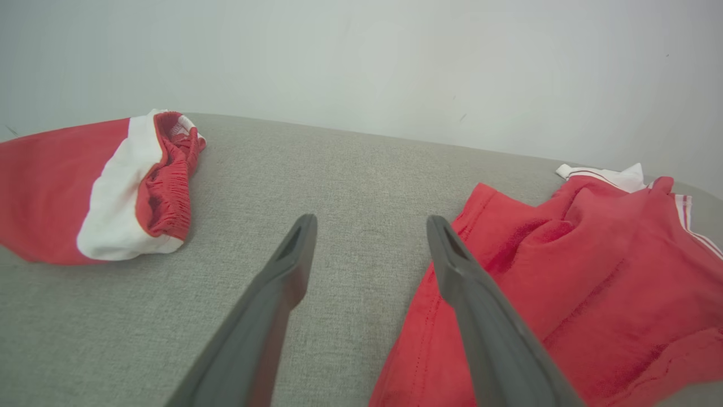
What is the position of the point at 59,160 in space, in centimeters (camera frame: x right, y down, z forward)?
(-25.3, -4.6, 21.4)

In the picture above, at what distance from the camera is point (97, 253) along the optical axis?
154mm

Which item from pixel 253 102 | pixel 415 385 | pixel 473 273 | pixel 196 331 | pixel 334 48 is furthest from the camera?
pixel 253 102

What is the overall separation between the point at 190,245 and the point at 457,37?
559mm

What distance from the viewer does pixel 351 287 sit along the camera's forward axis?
0.616 feet

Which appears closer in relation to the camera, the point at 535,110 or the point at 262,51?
the point at 262,51

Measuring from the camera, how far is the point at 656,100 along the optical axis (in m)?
0.557

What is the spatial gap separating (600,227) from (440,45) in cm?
45.0

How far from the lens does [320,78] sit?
542 millimetres

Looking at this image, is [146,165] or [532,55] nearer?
[146,165]

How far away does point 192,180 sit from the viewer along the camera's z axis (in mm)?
260

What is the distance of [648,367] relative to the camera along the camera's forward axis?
6.39 inches

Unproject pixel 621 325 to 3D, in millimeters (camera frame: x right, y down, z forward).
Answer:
(182, 77, 180)

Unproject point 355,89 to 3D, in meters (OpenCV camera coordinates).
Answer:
(-0.012, -0.257, 0.554)

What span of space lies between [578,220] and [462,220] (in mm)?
103

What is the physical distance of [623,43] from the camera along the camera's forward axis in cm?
49.9

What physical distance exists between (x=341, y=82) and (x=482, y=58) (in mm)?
280

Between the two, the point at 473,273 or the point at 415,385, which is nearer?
the point at 473,273

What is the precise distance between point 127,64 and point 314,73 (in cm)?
37.5

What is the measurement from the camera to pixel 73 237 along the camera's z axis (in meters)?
0.158

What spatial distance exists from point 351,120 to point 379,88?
8.7cm

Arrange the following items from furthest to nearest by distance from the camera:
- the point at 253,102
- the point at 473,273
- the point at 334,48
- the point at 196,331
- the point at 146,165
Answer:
1. the point at 253,102
2. the point at 334,48
3. the point at 146,165
4. the point at 196,331
5. the point at 473,273

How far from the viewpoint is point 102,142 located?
24.4 cm
